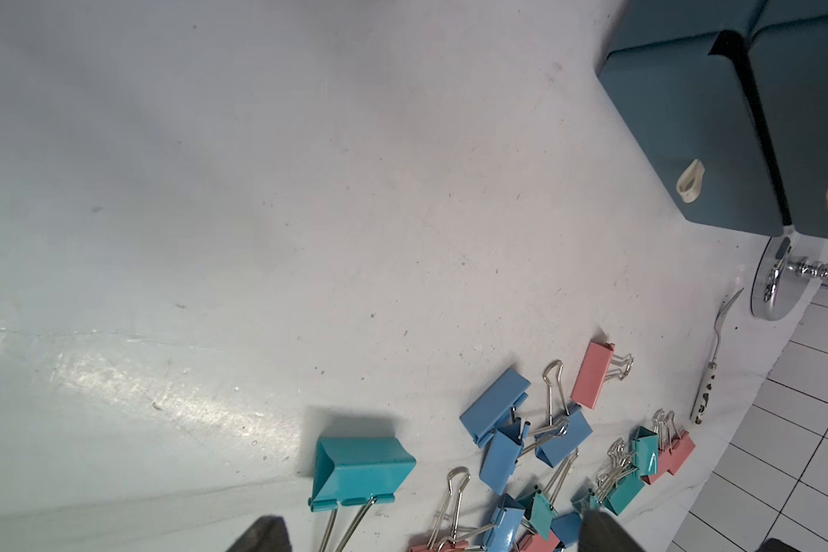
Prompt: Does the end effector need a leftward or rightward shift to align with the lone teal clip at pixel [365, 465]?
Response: left

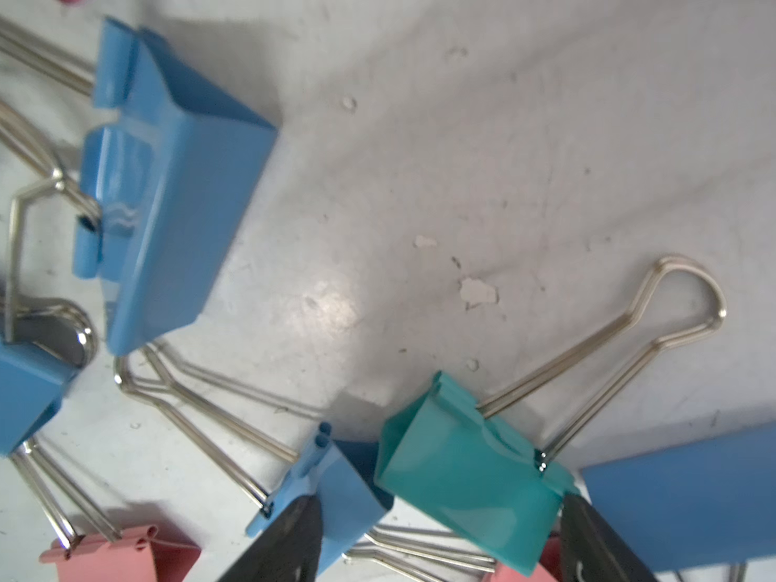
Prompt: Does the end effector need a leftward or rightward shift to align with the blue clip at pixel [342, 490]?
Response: left

